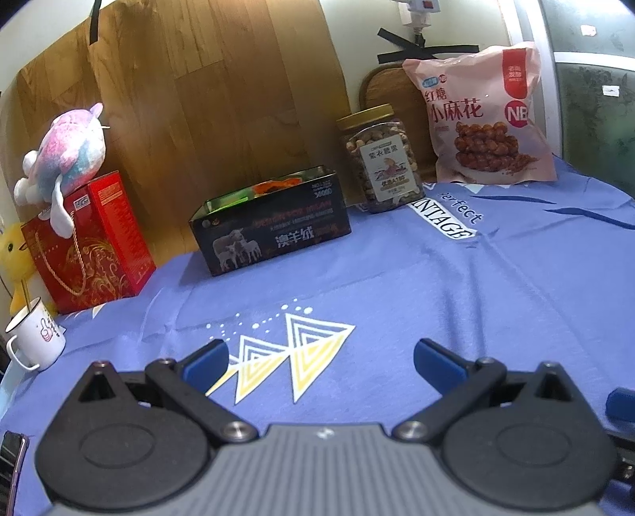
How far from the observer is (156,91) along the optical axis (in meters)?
0.37

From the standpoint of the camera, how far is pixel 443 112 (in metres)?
0.40

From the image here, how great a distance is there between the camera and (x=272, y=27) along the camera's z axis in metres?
0.35

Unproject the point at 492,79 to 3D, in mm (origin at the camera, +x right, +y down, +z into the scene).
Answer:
(256, -297, 327)

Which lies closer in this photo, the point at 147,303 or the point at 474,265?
the point at 474,265

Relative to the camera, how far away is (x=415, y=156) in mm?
496

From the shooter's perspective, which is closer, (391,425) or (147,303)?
(391,425)

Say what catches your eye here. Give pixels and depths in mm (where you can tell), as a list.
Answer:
- white mug (35,337)
- pink snack bag (482,115): 358 mm
- plush toy (67,154)
- red gift box (91,246): 357 mm
- black box (274,226): 377 mm

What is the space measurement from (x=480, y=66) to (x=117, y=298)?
698 mm

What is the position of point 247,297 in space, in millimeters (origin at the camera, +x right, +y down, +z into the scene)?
(-86, 28, 317)

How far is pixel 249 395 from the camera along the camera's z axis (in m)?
0.20

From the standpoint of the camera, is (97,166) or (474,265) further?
(97,166)

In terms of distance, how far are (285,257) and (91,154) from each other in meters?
0.36

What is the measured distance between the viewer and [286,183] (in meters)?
0.41

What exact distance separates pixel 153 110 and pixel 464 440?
1.839ft

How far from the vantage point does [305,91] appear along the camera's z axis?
417 millimetres

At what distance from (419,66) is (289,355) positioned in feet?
1.61

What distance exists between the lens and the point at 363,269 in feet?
1.00
